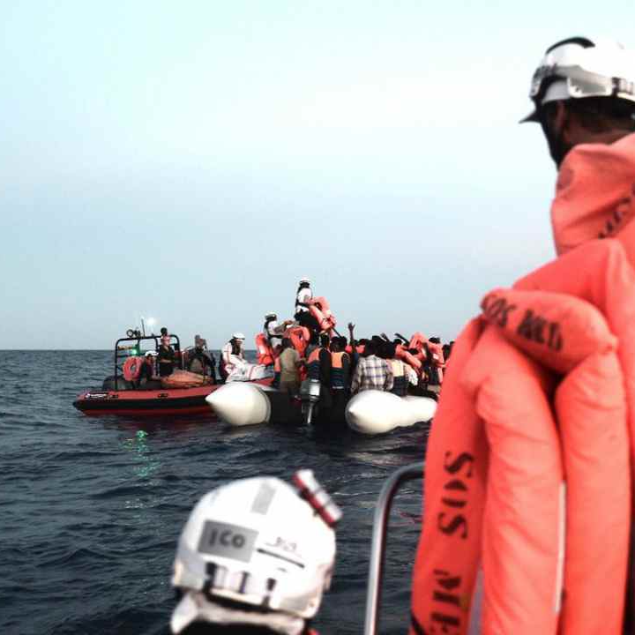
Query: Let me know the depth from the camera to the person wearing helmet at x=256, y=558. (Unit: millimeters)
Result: 1144
